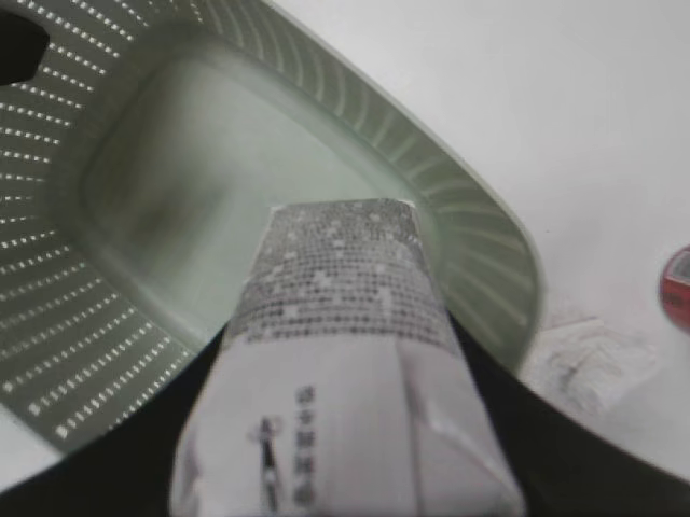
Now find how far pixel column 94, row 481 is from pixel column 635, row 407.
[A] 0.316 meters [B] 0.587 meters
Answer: A
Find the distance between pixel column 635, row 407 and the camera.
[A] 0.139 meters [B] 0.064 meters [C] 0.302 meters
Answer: C
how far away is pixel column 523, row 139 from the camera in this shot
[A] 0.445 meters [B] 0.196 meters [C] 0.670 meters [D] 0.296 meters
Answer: D
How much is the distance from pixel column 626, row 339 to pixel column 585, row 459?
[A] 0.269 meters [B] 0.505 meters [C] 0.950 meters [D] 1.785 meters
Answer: A
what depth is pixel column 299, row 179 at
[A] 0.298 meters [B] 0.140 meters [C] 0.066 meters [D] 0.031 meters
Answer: A
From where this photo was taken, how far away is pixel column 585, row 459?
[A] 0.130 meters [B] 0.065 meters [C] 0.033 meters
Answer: B
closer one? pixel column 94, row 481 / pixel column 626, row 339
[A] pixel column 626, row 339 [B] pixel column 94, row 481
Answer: B
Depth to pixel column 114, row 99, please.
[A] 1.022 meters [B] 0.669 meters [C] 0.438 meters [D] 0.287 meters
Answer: D
